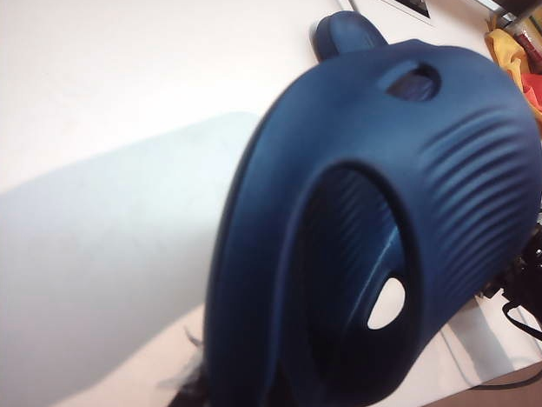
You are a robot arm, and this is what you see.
<question>I want the one farther from the camera, point [60, 83] or point [222, 162]. Answer in a sentence.</question>
<answer>That would be point [222, 162].</answer>
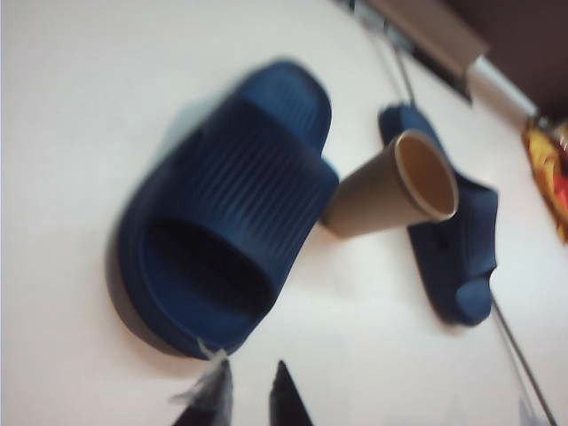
<question>I want the one farther from the camera, point [372, 256] or point [191, 308]. Answer in a sentence.</question>
<answer>That would be point [372, 256].</answer>
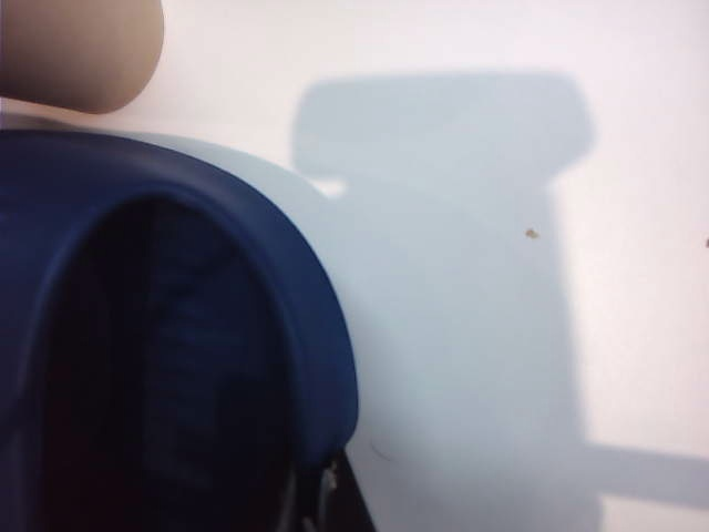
<question>I want the one farther from the camera, point [193, 308] or point [680, 444]. Answer in a sentence.</question>
<answer>That would be point [193, 308].</answer>
